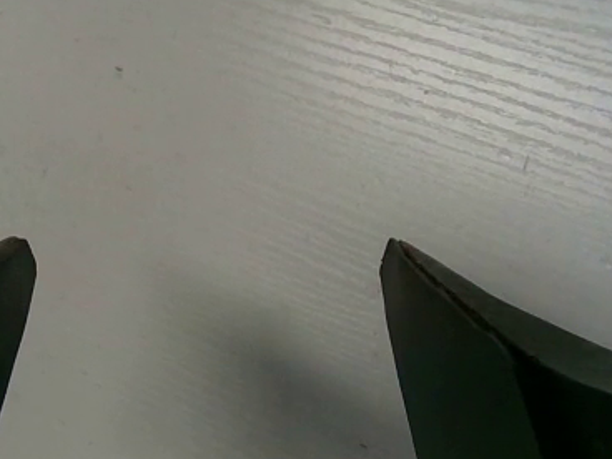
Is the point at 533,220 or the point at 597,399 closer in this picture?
the point at 597,399

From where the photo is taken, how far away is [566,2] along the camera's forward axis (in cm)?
20.1

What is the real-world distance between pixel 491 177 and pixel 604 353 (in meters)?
0.12

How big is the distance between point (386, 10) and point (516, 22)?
1.60 inches

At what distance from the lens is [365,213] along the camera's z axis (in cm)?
22.2

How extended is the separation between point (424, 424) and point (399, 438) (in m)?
0.10

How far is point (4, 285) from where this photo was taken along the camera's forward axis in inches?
5.01

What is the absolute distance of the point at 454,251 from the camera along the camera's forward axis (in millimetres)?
215

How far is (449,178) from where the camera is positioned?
21.4 cm

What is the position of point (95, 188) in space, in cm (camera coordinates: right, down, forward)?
(-8.3, -1.6, 25.1)

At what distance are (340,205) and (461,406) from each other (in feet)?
0.41

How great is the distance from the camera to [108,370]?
0.25 m

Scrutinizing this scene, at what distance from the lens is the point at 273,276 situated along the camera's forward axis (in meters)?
0.23

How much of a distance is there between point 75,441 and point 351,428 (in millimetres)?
114

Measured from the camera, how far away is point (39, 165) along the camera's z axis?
0.846 feet

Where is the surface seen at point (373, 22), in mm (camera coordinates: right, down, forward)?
(22, -69, 218)

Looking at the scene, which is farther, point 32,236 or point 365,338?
point 32,236

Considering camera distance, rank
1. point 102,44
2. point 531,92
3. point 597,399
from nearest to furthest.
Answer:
point 597,399, point 531,92, point 102,44

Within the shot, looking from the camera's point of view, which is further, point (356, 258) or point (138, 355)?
point (138, 355)

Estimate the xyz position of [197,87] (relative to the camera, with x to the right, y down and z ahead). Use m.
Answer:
(-0.040, -0.053, 0.236)

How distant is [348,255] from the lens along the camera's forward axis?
224mm

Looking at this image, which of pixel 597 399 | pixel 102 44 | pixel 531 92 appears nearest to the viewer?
pixel 597 399
